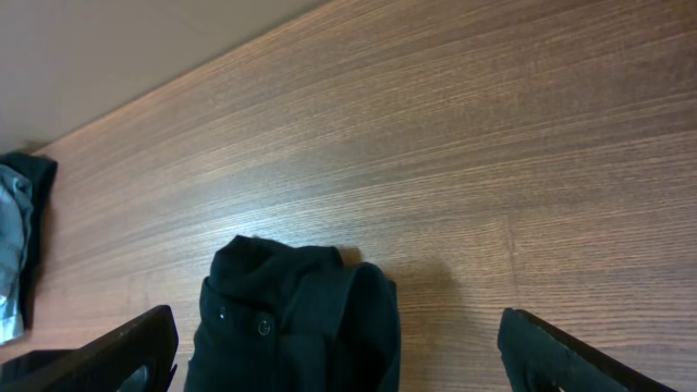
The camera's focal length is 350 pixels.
Q: Find the offset of the black garment near (298, 331) from the fingertip point, expressed in the gripper frame. Give it in m.
A: 0.038 metres to the left, 0.149 metres down, 0.143 metres forward.
